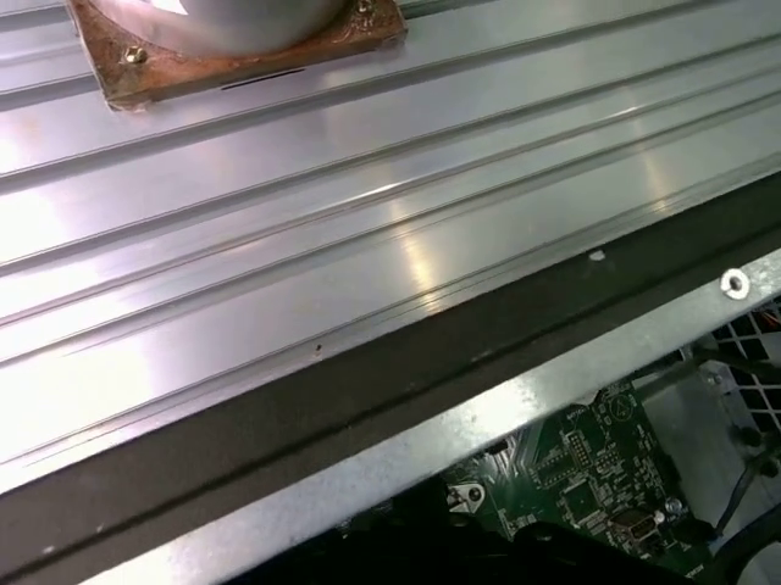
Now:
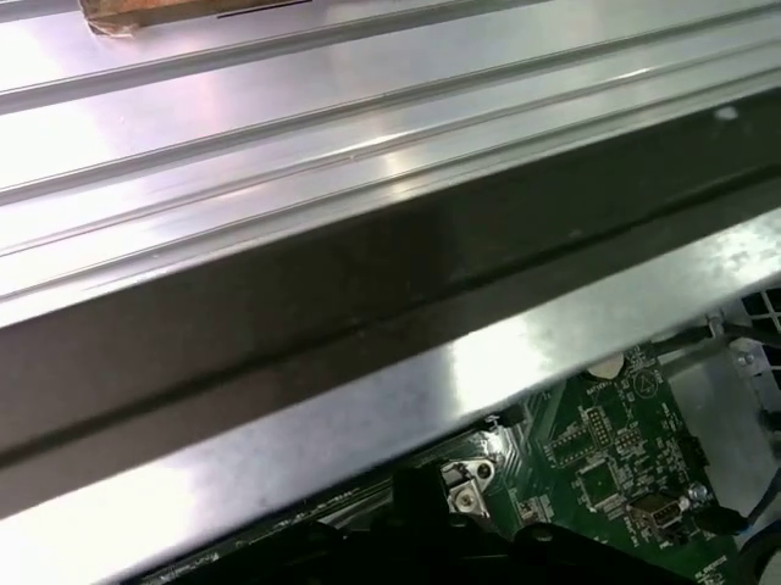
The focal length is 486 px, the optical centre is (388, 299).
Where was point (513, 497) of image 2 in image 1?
[502, 517]
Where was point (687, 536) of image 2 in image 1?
[664, 548]
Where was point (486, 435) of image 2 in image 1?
[475, 462]
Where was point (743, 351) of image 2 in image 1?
[712, 372]
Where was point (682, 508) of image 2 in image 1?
[657, 522]
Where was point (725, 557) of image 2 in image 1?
[702, 565]
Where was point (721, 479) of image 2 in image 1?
[696, 493]
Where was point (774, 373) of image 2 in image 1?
[742, 392]
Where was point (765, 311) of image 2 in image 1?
[729, 336]
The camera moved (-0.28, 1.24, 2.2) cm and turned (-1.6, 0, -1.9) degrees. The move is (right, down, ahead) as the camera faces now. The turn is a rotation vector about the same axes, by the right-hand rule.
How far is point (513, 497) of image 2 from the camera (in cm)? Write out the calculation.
In image 1: (502, 517)
Lens distortion: small
Without the rotation = (502, 517) rotated by (1.6, 0, 1.9) degrees = (494, 504)
Disparity in x = 494 - 513 = -19 px
Pixels from centre = 494 - 388 = 106 px
Depth = (focal length * move right - pixels from centre * move ahead) / disparity = (486 * (-0.28) - 106 * 2.2) / (-19) = (-136.08 - 233.2) / (-19) = -369.28 / (-19) = 19.4 cm
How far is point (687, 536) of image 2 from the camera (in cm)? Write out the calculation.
In image 1: (664, 548)
Lens distortion: small
Without the rotation = (664, 548) rotated by (1.6, 0, 1.9) degrees = (652, 540)
Disparity in x = 652 - 687 = -35 px
Pixels from centre = 652 - 388 = 264 px
Depth = (focal length * move right - pixels from centre * move ahead) / disparity = (486 * (-0.28) - 264 * 2.2) / (-35) = (-136.08 - 580.8) / (-35) = -716.88 / (-35) = 20.5 cm
